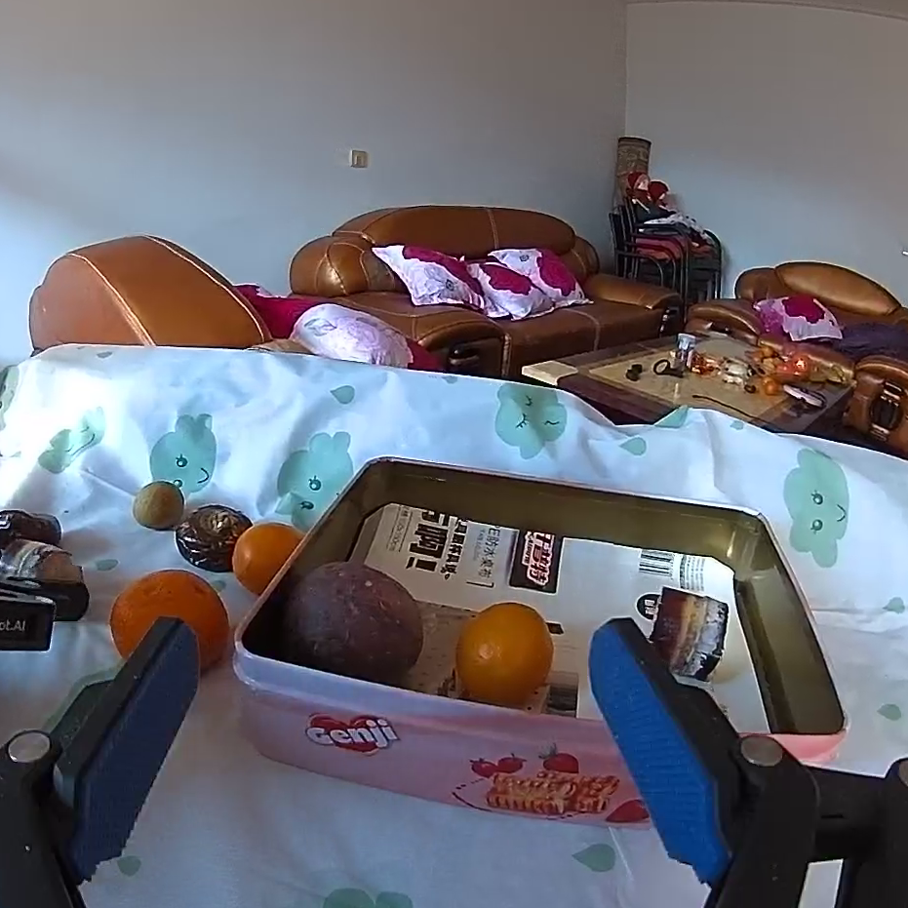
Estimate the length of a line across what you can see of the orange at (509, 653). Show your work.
True size ≈ 3.5 cm
Edge pixels: (456, 646), (551, 660)
Apparent size = sqrt((551 - 456)^2 + (660 - 646)^2) = 96 px
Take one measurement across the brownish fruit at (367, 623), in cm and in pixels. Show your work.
True size ≈ 4.9 cm
Edge pixels: (286, 604), (422, 636)
Apparent size = sqrt((422 - 286)^2 + (636 - 604)^2) = 140 px
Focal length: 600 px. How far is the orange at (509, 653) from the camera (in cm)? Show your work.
Depth = focal length * true size / apparent size = 600 * 3.5 / 96 = 21.9 cm
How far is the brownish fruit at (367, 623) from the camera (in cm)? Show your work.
Depth = focal length * true size / apparent size = 600 * 4.9 / 140 = 21.0 cm
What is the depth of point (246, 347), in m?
1.239
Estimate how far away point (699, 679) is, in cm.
20.7
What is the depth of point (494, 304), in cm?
255.7
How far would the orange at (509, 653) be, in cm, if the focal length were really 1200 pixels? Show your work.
Depth = focal length * true size / apparent size = 1200 * 3.5 / 96 = 43.8 cm
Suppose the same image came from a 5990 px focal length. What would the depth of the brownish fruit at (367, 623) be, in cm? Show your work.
Depth = focal length * true size / apparent size = 5990 * 4.9 / 140 = 209.7 cm
